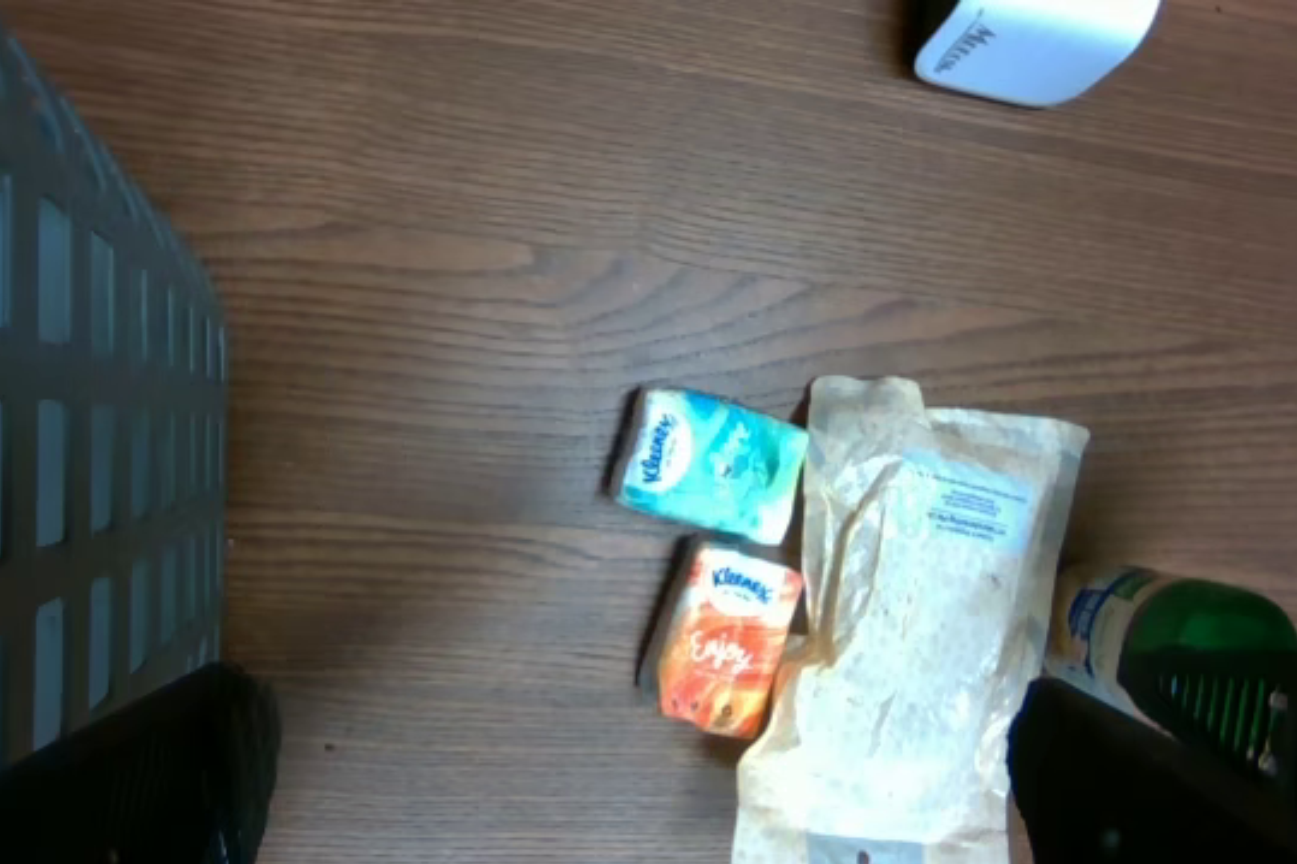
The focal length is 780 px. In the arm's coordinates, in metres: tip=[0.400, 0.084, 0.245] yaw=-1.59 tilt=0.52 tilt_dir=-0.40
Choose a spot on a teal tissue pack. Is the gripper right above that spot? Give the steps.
Teal tissue pack: at (711, 465)
Spot straight below the gripper: (515, 523)
Offset right in the picture ≈ 0.079 m
Offset up in the picture ≈ 0.027 m
Picture right, in the arm's axes = (cos(yaw), sin(yaw)) = (cos(-1.59), sin(-1.59)) = (-0.019, -1.000)
Picture up, in the arm's axes = (-sin(yaw), cos(yaw)) = (1.000, -0.019)
Move = offset right · picture right + offset up · picture up = 0.079 · (-0.019, -1.000) + 0.027 · (1.000, -0.019) = (0.025, -0.080) m
New position = tip + move = (0.400, 0.084) + (0.025, -0.080) = (0.425, 0.004) m
Distance to move = √(0.025² + (-0.080)²) = 0.084 m
Lined up (within 0.02 m)? 0.084 ≥ 0.02, so no
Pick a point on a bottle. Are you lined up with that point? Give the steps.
Bottle: at (1132, 612)
Spot straight below the gripper: (515, 523)
Offset right in the picture ≈ 0.261 m
Offset up in the picture ≈ -0.035 m
Picture right, in the arm's axes = (cos(yaw), sin(yaw)) = (cos(-1.59), sin(-1.59)) = (-0.019, -1.000)
Picture up, in the arm's axes = (-sin(yaw), cos(yaw)) = (1.000, -0.019)
Move = offset right · picture right + offset up · picture up = 0.261 · (-0.019, -1.000) + (-0.035) · (1.000, -0.019) = (-0.040, -0.260) m
New position = tip + move = (0.400, 0.084) + (-0.040, -0.260) = (0.360, -0.176) m
Distance to move = √((-0.040)² + (-0.260)²) = 0.263 m
Lined up (within 0.02 m)? 0.263 ≥ 0.02, so no
